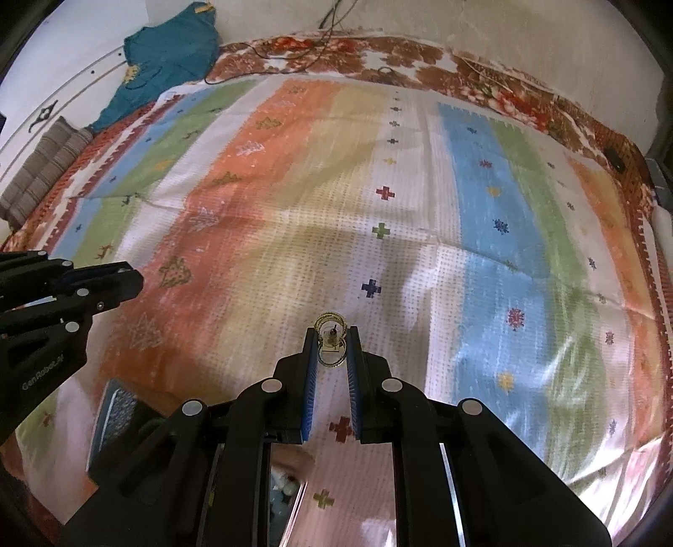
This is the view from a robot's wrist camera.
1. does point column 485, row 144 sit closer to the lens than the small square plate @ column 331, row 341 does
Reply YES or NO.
NO
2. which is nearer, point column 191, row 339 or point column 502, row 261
Point column 191, row 339 is closer to the camera.
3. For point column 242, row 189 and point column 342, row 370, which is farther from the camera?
Farther: point column 242, row 189
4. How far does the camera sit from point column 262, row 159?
11.7 inches or so.
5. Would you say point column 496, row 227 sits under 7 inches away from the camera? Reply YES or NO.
NO
